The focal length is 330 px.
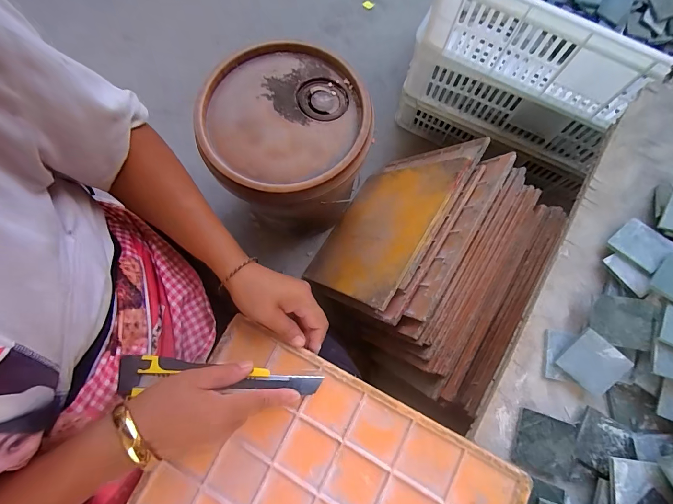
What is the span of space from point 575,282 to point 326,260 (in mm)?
490

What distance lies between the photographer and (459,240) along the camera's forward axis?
20.98 inches

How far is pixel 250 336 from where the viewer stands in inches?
14.71

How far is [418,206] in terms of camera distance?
2.086ft

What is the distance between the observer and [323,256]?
0.78 meters

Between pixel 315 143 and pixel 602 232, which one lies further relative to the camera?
pixel 315 143

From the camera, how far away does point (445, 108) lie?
2.448 feet

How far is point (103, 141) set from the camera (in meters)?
0.27

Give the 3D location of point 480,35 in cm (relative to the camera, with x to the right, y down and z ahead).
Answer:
(24.8, -37.4, 57.6)

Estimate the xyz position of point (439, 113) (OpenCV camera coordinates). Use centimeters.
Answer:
(23.6, -31.7, 76.5)

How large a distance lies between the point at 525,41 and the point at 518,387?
51.7cm

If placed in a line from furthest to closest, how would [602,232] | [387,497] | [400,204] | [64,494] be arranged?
[400,204]
[602,232]
[387,497]
[64,494]

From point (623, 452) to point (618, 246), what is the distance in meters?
0.20

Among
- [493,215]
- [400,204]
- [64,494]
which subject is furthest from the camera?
[400,204]

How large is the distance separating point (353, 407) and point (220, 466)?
145 mm

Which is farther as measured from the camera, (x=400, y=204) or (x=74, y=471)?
(x=400, y=204)

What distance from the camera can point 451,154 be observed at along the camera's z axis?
2.134ft

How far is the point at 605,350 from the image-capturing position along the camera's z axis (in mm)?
318

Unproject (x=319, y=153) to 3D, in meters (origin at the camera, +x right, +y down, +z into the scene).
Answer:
(-0.027, -0.159, 0.537)

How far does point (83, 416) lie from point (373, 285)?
0.42 m

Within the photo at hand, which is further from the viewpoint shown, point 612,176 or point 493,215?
point 493,215

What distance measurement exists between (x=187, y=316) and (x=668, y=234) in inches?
20.38

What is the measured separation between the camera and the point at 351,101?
1.824ft
